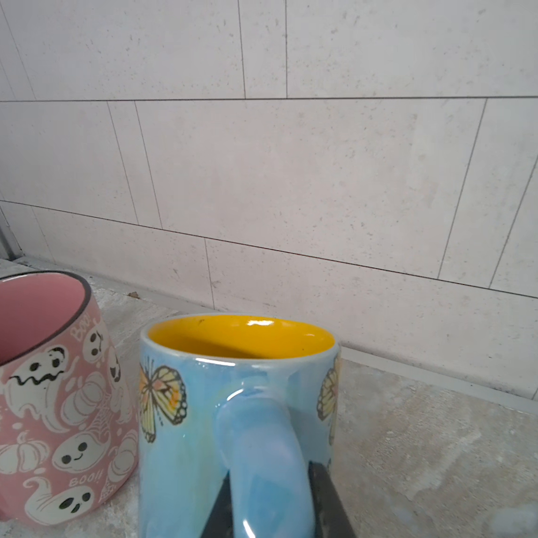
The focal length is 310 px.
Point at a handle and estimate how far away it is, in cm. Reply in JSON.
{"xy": [273, 512], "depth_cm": 6.7}
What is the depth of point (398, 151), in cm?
23.2
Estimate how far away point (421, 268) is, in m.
0.27
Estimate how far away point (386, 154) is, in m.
0.24
